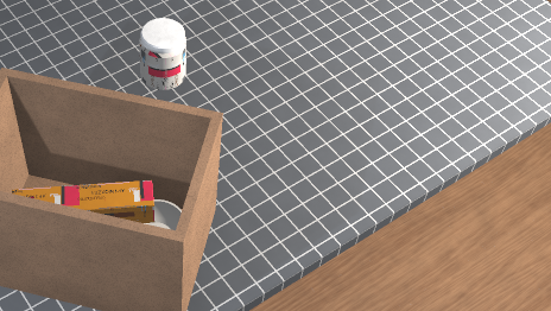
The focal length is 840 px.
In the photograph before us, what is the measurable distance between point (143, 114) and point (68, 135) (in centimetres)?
13.6

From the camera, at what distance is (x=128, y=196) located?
1.142 metres

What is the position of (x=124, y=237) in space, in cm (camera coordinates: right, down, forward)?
(-17.5, 9.6, 95.8)

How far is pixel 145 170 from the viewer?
1.171m

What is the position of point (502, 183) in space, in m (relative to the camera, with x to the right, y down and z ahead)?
(0.620, 0.077, 2.372)

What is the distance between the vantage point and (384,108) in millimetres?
1395

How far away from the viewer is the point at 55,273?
1.061 m

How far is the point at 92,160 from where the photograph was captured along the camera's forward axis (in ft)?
3.864

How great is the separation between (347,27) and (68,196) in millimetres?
624

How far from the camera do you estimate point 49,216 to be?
0.955 metres

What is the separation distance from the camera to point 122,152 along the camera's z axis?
1148 mm

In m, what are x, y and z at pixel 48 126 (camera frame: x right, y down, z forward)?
(-0.314, -0.040, 1.135)

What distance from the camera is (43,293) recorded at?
111.3cm

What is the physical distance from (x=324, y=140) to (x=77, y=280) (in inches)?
18.53

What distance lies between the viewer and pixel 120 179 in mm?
1200
